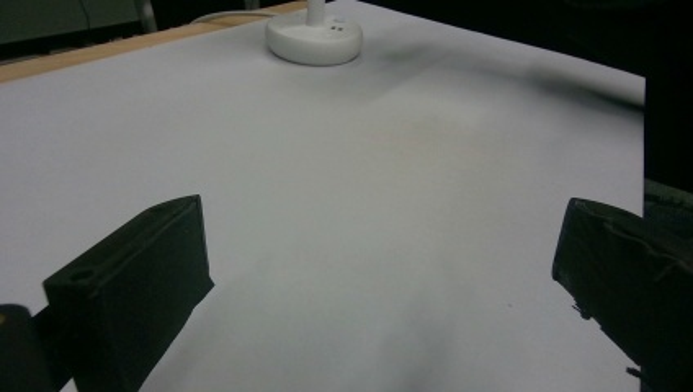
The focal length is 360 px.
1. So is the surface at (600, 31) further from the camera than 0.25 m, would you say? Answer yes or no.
Yes
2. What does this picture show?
It shows an open pair of dark gripper jaws above a nearly bare white surface, with a round white base standing at the back.
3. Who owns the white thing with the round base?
The photo can't tell me that.
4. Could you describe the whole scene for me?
Two dark gripper jaws reach in from the lower left and right over a mostly empty white surface. At the far side stands a round white base with an upright post, cut off by the top of the photo. A strip of light wood shows along the far left edge, and the surroundings are dark.
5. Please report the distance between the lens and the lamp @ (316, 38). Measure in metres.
0.39 m
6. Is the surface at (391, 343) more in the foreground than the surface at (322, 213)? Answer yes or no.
Yes
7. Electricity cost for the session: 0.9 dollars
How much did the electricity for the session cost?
0.9 dollars
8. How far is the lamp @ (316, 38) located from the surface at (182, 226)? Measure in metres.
0.36 m
